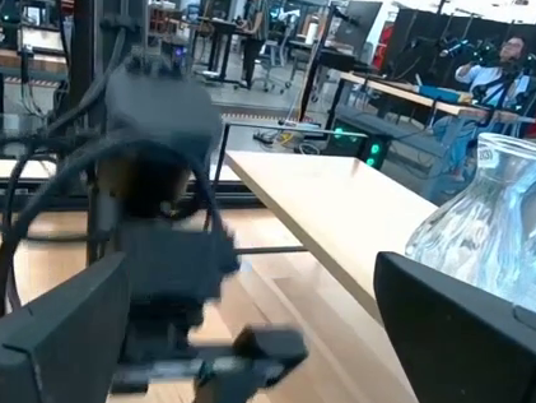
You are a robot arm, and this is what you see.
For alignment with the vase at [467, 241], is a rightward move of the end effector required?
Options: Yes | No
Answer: Yes
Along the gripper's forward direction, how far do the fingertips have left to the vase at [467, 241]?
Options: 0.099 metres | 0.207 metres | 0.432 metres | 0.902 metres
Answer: 0.099 metres
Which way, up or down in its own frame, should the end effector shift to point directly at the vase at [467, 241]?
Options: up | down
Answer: down
